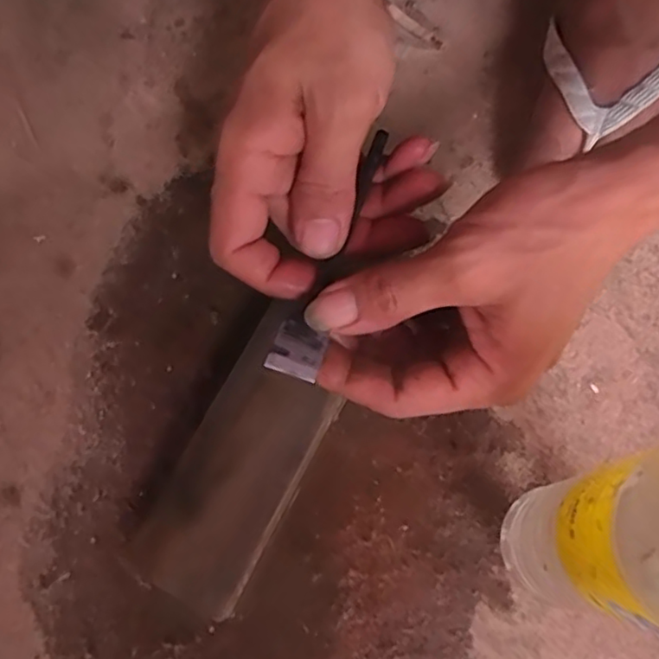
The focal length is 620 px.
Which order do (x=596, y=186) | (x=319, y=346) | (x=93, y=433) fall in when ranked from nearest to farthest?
(x=596, y=186) < (x=319, y=346) < (x=93, y=433)

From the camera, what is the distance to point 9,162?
42.1 cm

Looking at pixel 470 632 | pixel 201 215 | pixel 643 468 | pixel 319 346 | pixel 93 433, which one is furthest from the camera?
pixel 201 215

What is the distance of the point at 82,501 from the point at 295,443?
12.7 centimetres

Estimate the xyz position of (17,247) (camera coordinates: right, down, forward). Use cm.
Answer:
(-20.3, -5.3, 40.7)

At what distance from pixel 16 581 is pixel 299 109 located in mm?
289

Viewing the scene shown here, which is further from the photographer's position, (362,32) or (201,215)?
(201,215)

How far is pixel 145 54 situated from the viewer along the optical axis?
44.1cm

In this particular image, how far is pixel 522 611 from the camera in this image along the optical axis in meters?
0.33

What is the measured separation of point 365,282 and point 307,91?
3.03 inches

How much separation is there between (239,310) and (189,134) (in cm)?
14.2

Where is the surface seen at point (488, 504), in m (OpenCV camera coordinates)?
(0.088, 0.097, 0.345)

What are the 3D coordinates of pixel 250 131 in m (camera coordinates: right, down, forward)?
(-0.031, -0.077, 0.242)

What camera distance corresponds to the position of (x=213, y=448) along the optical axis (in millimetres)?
330

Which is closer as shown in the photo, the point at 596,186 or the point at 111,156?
the point at 596,186

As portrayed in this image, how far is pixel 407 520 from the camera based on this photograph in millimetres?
344

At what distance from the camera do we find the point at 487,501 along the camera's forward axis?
1.135ft

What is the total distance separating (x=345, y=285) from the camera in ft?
0.84

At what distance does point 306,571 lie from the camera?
336 mm

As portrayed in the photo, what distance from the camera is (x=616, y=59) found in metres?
0.37

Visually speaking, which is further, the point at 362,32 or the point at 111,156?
the point at 111,156

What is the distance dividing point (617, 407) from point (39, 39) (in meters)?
0.45

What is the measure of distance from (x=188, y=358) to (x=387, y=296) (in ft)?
0.56
